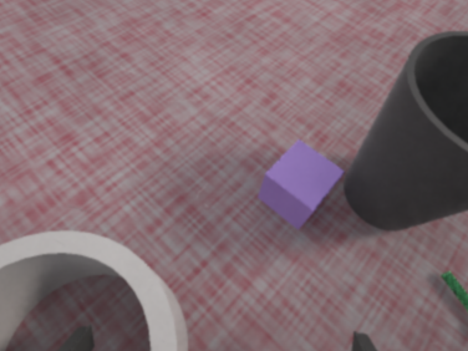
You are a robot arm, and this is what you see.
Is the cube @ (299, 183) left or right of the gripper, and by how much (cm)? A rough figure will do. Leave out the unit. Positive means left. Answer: -4
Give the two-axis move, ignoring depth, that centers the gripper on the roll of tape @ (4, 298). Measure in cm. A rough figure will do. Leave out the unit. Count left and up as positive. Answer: 9, 1
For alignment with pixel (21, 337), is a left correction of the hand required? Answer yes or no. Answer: yes
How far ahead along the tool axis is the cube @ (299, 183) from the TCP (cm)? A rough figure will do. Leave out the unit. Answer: 5
